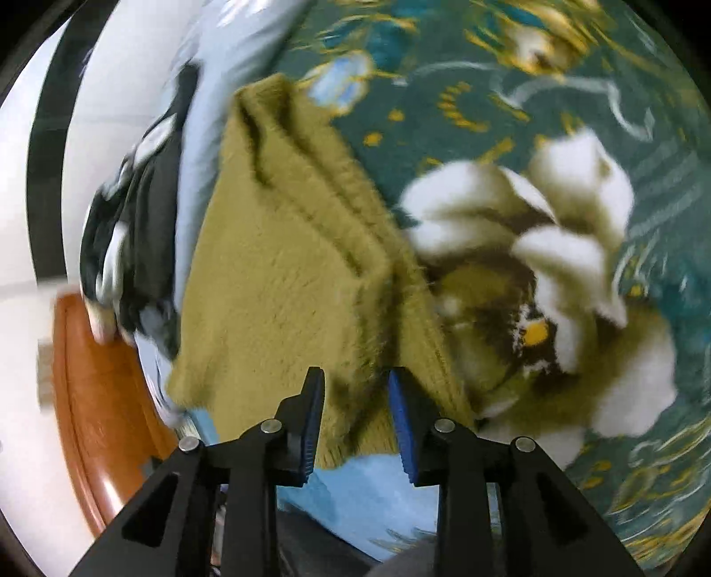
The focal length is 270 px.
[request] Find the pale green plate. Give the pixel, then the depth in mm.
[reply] Not in the image
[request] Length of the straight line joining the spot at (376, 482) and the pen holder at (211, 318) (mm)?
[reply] Not visible
[request] Point to the dark green floral bedspread.
[reply] (555, 146)
[request] How do the spot at (238, 236) and the spot at (398, 133) compare, which is closer to the camera?
[reply] The spot at (398, 133)
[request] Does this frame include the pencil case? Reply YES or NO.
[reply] NO
